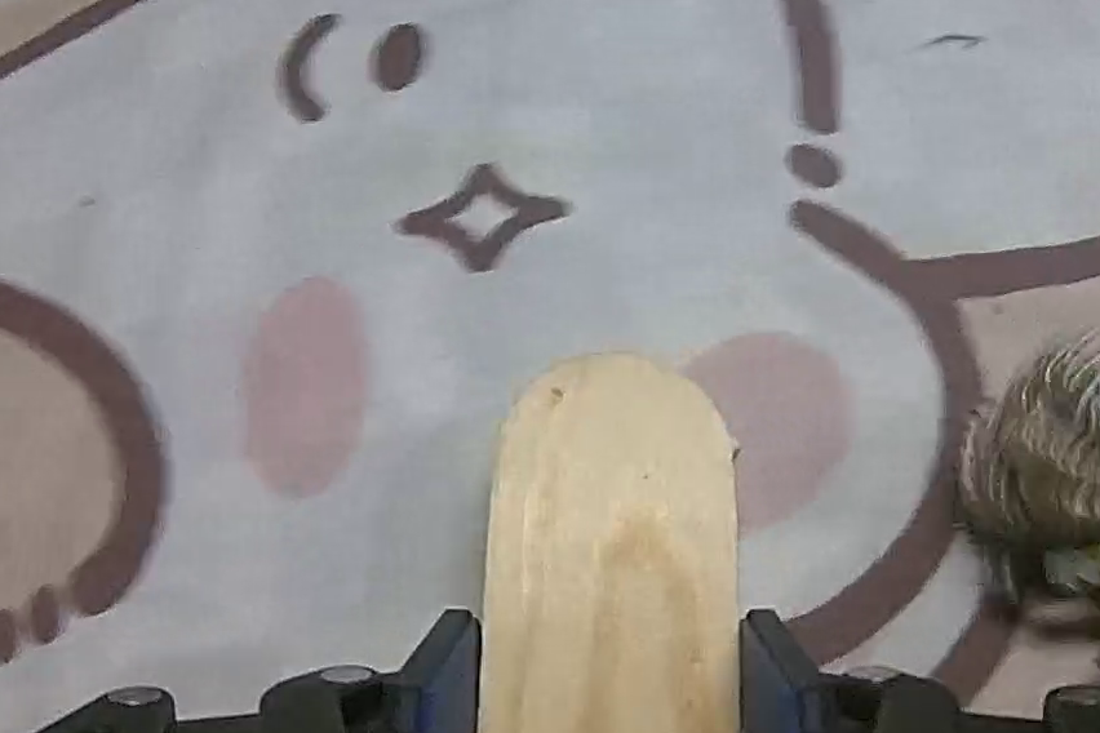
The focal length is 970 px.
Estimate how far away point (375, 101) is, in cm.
22.9
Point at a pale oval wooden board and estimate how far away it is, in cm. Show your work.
Location: (608, 711)
Edges: (483, 609), (737, 609)
Apparent size = 737 - 483 = 254 px
True size ≈ 3.9 cm
Distance = focal length * true size / apparent size = 970 * 3.9 / 254 = 14.9 cm
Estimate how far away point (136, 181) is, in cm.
21.8
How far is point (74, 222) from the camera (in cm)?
21.4
